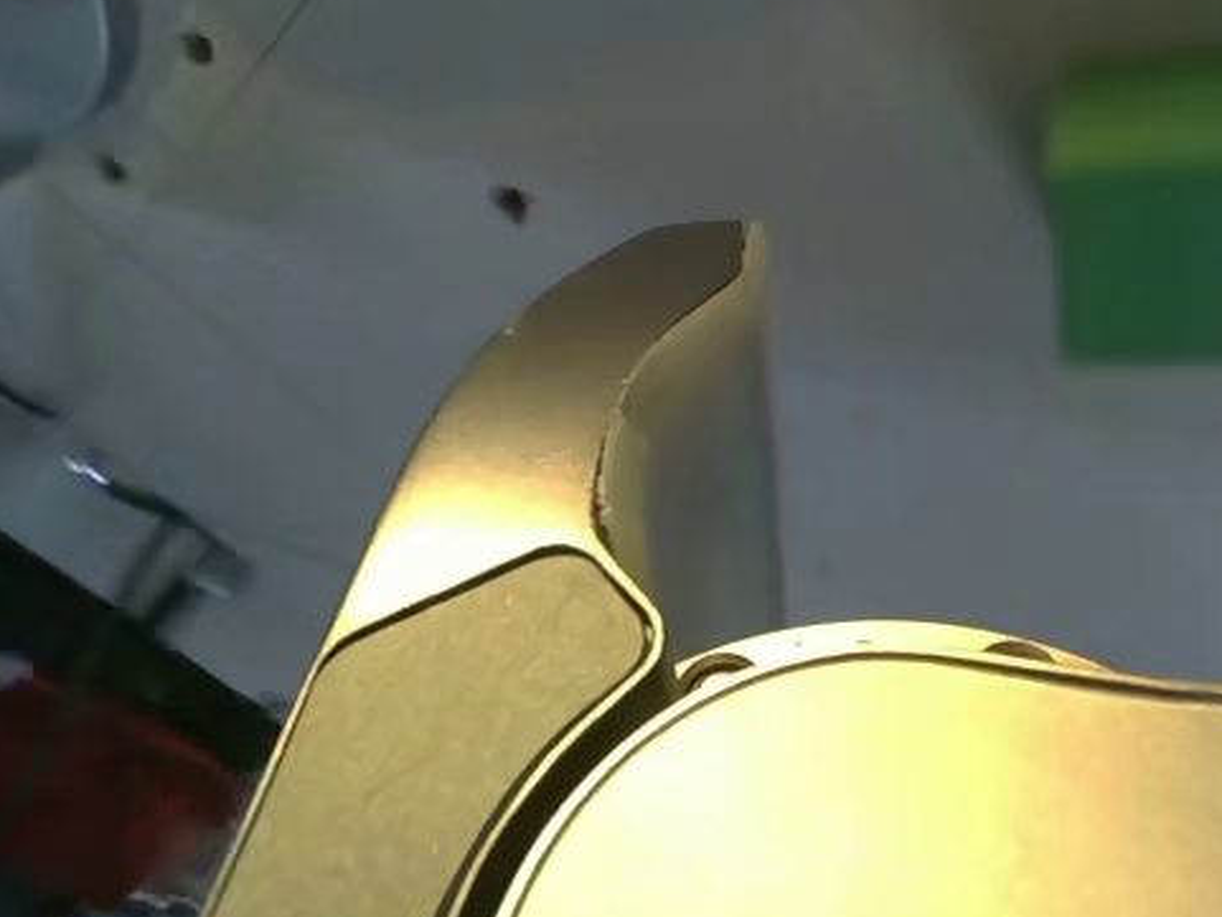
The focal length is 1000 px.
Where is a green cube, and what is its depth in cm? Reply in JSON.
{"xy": [1185, 207], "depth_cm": 15.4}
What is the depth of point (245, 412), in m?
0.323
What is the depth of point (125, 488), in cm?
37.1
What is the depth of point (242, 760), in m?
1.283
